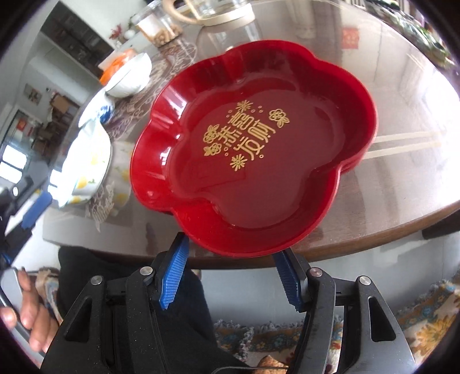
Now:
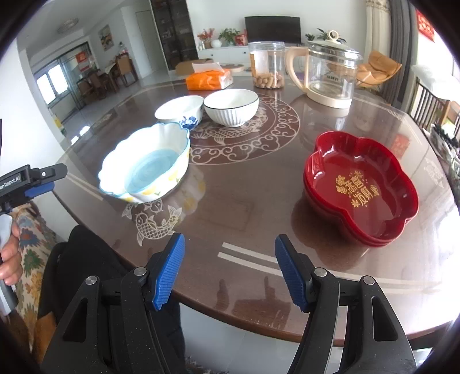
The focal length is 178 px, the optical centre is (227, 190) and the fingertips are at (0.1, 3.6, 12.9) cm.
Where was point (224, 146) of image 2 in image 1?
[134, 110]
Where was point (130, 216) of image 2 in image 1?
[89, 214]
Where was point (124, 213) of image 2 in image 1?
[86, 214]
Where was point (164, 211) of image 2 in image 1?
[105, 192]
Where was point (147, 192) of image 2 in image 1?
[81, 184]
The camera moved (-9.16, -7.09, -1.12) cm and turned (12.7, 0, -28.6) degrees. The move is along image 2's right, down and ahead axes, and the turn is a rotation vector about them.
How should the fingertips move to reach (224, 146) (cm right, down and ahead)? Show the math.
Same point in image 1: (134, 110)
Lens distortion: too large to triangulate
Estimated depth ≈ 32.1 cm
Right of the camera ≈ -0.6 cm
Down from the camera ≈ -8.2 cm
Offset = (right, down, depth) - fingertips = (-0.6, -8.2, 32.1) - (0.1, 3.6, 12.9) = (-0.7, -11.8, 19.2) cm
Between the fingers? no
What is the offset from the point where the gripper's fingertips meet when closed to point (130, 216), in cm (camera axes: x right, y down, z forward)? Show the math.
Same point in image 1: (89, 214)
Lens distortion: too large to triangulate
Estimated depth ≈ 25.1 cm
Right of the camera ≈ -15.5 cm
Down from the camera ≈ 4.1 cm
Offset = (right, down, depth) - fingertips = (-15.5, 4.1, 25.1) - (0.1, 3.6, 12.9) = (-15.6, 0.5, 12.2) cm
Between the fingers? no
